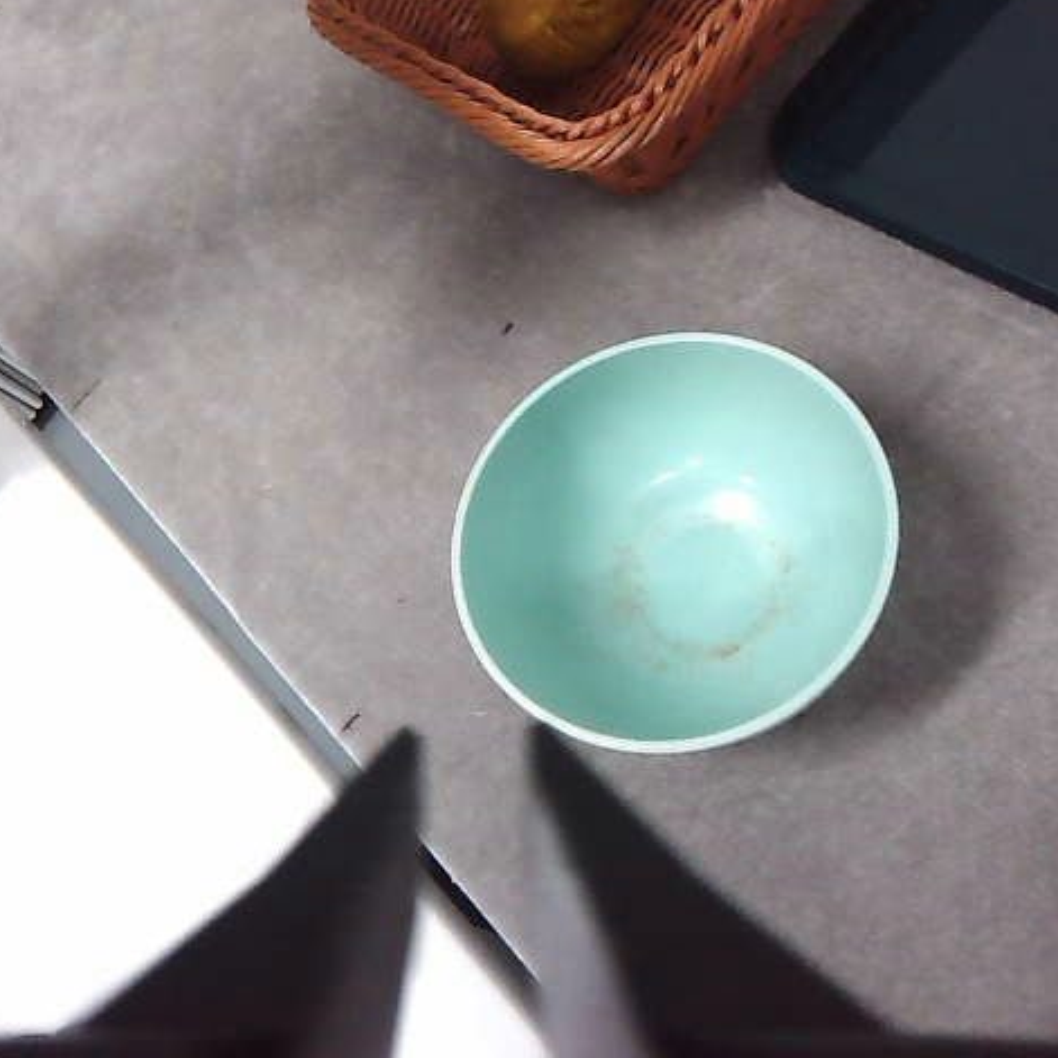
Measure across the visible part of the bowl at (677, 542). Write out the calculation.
Physical size: about 12.3 cm
Edges: (452, 543), (899, 543)
Size in the image = 899 - 452 = 447 px
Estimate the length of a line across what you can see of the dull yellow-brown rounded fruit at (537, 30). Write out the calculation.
Physical size: about 5.5 cm
Edges: (486, 30), (630, 30)
Size in the image = 630 - 486 = 144 px
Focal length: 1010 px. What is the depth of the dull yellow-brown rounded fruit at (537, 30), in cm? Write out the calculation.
Depth = focal length * physical size / size in the image = 1010 * 5.5 / 144 = 38.6 cm
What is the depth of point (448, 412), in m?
0.39
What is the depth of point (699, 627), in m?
0.31
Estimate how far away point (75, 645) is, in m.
0.41
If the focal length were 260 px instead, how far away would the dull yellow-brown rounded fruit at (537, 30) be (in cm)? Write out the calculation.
Depth = focal length * physical size / size in the image = 260 * 5.5 / 144 = 9.9 cm
